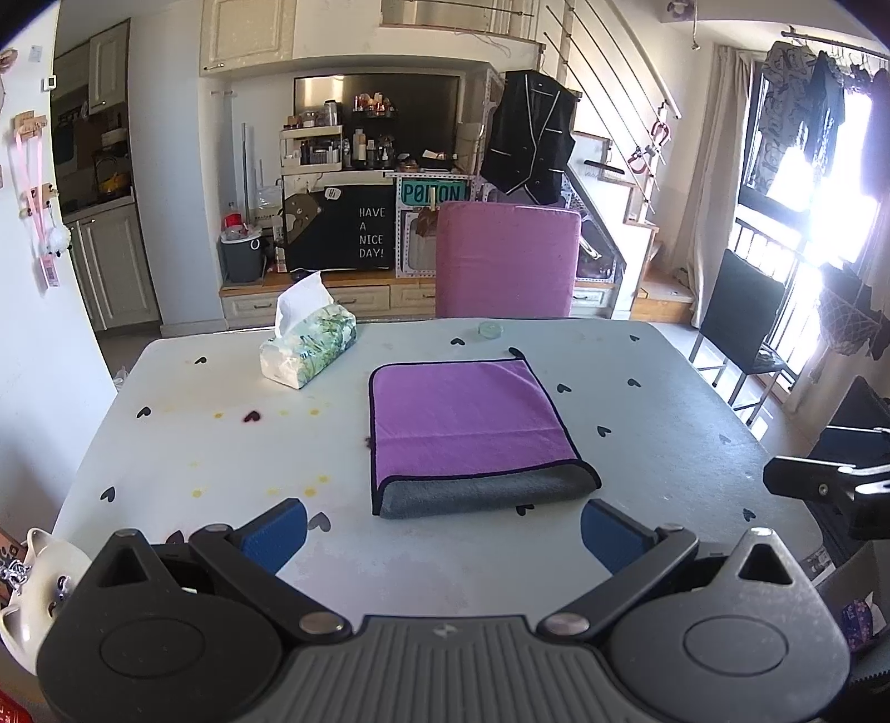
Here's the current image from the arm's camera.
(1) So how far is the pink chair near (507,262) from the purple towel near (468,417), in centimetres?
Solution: 156.6 centimetres.
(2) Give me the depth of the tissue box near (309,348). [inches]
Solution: 25.4 inches.
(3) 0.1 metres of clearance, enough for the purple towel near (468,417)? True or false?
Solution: False.
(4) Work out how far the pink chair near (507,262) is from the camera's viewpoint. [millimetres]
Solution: 1979 millimetres.
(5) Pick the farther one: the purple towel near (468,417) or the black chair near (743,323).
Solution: The black chair.
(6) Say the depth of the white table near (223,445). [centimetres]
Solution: 54.6 centimetres.
